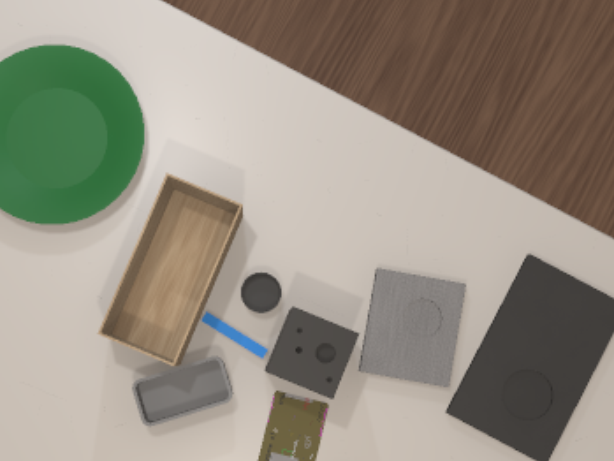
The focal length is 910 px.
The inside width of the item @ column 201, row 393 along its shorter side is 4 cm.
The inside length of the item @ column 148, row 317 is 15 cm.
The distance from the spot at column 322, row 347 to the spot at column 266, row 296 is 9 cm.
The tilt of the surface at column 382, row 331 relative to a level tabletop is 0°.
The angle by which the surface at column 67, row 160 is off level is 0°.
